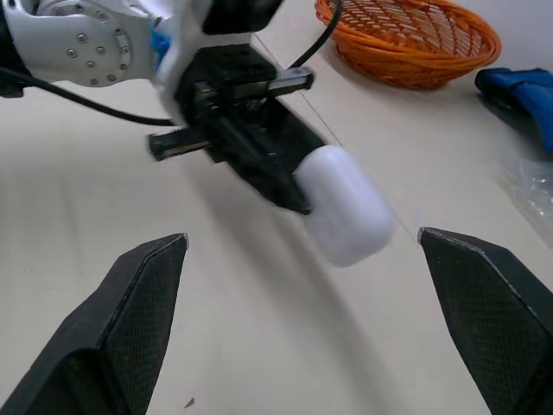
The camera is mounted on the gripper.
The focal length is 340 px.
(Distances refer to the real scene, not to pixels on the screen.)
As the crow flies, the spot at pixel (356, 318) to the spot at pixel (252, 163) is 6.2 in.
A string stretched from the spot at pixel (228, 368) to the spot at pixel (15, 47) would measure 9.1 in.
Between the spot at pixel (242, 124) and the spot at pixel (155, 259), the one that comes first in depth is the spot at pixel (155, 259).
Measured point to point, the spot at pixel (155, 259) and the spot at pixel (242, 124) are 4.3 in apart.
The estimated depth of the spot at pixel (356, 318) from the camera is 10.0 in.
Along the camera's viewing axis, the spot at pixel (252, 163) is 6.3 in out.
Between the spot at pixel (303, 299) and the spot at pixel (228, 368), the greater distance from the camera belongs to the spot at pixel (303, 299).
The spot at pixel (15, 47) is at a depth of 7.6 in.
